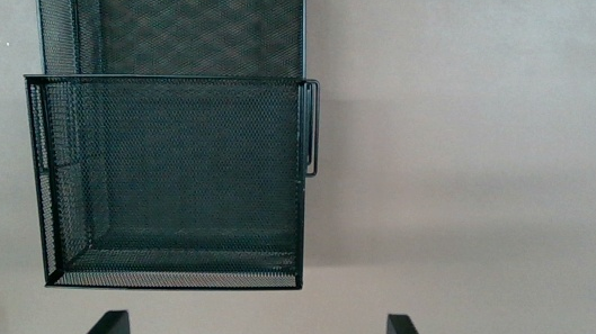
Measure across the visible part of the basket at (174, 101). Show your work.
Physical span ≈ 26.6 cm
Edge pixels: (29, 115), (316, 117)
Span in pixels = √((316 − 29)² + (117 − 115)²) = 287 px
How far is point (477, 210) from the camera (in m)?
0.56
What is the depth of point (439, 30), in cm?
52.5
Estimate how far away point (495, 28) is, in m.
0.53
